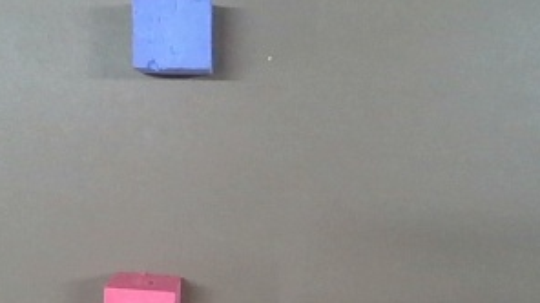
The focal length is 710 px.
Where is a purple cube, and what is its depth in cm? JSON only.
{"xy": [170, 19], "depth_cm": 54.8}
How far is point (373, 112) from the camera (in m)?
0.610
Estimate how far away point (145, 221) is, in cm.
63.4
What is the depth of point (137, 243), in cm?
63.8
